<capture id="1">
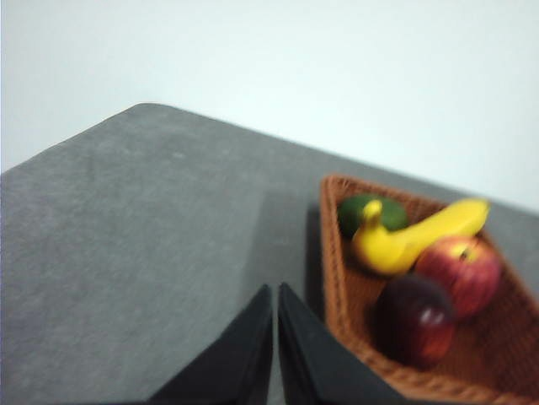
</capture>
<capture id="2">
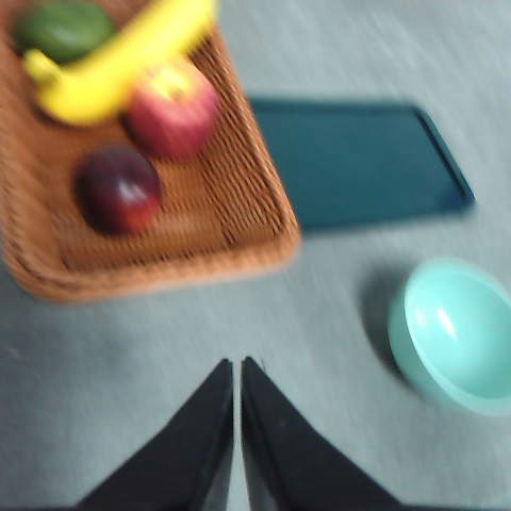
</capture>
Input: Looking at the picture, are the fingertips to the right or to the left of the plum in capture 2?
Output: Right.
